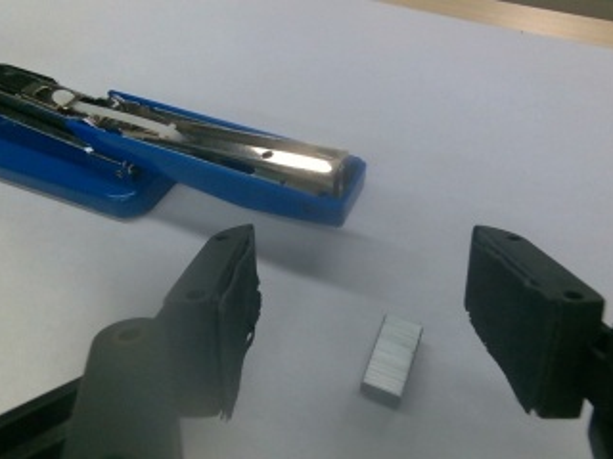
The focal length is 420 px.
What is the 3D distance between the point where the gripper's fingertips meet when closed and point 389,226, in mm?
59

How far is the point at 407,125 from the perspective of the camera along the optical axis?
20.9cm

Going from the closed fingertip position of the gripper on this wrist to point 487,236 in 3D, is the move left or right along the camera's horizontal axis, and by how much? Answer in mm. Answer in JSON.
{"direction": "right", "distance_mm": 24}

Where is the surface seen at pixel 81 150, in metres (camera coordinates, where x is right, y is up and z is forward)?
(-0.091, 0.032, 0.171)

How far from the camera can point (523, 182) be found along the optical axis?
18.1 cm

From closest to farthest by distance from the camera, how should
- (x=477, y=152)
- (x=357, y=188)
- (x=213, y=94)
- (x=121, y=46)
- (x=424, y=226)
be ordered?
(x=357, y=188) → (x=424, y=226) → (x=477, y=152) → (x=213, y=94) → (x=121, y=46)

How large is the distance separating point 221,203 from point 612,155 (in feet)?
0.605

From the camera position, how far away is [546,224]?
0.544ft

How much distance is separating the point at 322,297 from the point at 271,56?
0.557 feet

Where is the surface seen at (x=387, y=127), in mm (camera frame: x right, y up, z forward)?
(41, 52, 208)

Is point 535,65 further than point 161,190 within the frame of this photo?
Yes

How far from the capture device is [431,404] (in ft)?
0.403

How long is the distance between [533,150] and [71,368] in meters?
0.210

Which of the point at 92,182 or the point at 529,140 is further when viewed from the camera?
the point at 529,140

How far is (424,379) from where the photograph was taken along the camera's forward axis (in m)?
0.128

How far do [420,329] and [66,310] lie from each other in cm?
12.0

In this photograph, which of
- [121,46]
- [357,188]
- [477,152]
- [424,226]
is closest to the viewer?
[357,188]

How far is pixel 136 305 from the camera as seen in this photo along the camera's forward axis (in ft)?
0.482

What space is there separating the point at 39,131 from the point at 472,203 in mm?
184

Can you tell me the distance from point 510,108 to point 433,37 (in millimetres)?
84

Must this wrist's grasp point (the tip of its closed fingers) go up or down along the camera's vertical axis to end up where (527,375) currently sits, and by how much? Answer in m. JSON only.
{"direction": "down", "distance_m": 0.019}

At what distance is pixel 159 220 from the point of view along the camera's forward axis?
0.171 metres

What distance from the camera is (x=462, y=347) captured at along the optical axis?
0.134 m

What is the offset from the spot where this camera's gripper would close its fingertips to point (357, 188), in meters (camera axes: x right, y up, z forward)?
(0.003, 0.020, 0.028)

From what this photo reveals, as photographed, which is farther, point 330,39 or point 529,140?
point 330,39

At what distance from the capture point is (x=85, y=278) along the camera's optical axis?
0.506 feet

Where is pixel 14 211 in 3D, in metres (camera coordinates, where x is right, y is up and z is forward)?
(-0.120, 0.008, 0.176)
